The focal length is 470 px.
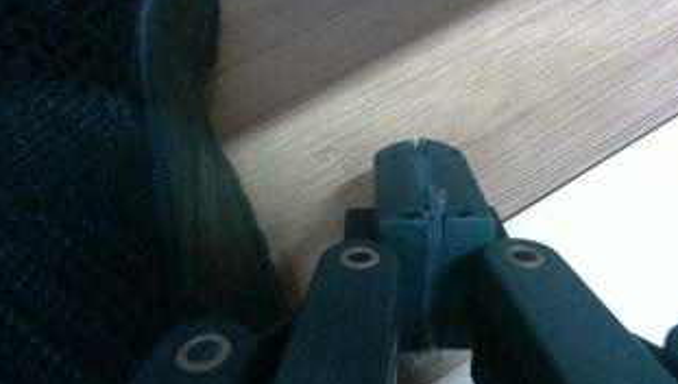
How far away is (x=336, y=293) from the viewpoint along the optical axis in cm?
6.6

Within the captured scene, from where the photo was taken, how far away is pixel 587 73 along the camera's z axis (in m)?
0.119

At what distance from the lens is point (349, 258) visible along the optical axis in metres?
0.074

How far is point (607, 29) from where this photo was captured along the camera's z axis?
0.123 metres

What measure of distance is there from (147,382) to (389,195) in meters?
0.046

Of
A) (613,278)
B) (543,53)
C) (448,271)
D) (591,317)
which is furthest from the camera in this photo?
(543,53)

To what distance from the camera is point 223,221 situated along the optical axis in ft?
0.304

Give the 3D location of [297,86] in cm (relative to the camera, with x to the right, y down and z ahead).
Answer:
(-1.2, -3.1, 13.9)

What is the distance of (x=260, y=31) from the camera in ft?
0.495

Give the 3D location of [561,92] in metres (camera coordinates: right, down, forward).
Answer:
(0.058, -0.026, 0.119)

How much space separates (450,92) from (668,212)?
2.35 inches

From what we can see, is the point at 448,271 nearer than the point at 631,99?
Yes

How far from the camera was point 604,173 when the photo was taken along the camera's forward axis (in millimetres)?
109

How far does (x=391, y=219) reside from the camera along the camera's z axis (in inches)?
3.04

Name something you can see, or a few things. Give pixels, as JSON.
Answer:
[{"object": "black mesh shoe", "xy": [40, 177]}]

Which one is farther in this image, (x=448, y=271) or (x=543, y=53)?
(x=543, y=53)

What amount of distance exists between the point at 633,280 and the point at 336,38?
102mm
